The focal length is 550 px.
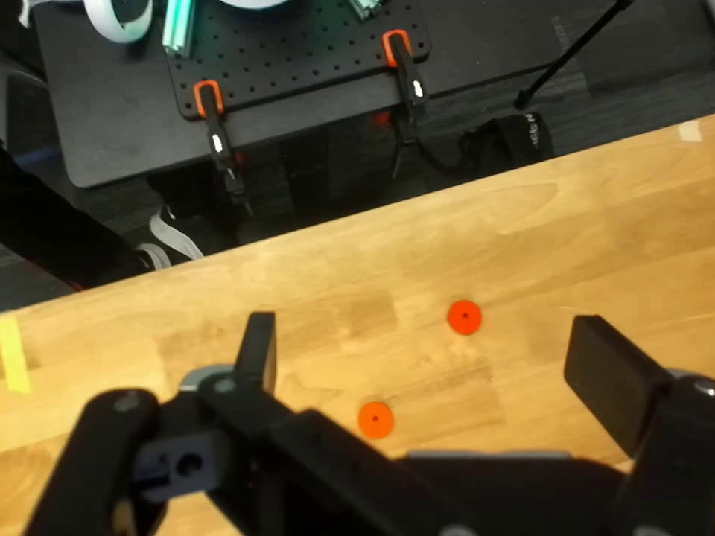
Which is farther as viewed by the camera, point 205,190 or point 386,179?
point 386,179

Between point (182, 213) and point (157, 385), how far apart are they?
0.708 m

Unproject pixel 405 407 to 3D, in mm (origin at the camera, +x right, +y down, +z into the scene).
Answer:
(52, 153, 601)

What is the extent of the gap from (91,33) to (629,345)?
0.679 meters

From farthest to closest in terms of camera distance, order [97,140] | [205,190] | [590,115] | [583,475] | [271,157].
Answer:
1. [590,115]
2. [271,157]
3. [205,190]
4. [97,140]
5. [583,475]

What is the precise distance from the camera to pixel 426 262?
0.629 meters

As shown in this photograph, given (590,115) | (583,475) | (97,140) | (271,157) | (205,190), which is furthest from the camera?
(590,115)

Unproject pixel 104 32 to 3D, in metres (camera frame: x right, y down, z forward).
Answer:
(-0.276, -0.257, 0.580)

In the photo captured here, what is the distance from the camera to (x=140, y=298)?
0.599 metres

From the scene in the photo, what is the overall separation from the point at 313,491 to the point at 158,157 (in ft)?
1.907

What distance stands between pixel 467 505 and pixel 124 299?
58.2 cm

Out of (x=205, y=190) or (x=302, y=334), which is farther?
(x=205, y=190)

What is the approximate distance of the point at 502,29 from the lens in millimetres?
664

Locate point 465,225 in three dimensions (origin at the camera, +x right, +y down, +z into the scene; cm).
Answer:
(12.3, -4.9, 63.7)

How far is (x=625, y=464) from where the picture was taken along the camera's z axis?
0.596 metres

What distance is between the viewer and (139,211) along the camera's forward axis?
132.1 cm

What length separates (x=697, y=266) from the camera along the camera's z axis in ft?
2.099

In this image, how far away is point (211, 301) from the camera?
24.00 inches

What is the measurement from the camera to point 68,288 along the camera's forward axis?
129.5cm

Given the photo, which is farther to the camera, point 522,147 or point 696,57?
point 696,57

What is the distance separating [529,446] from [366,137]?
37.38 inches

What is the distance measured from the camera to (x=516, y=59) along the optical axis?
65.9 cm

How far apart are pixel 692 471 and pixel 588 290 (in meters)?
0.581
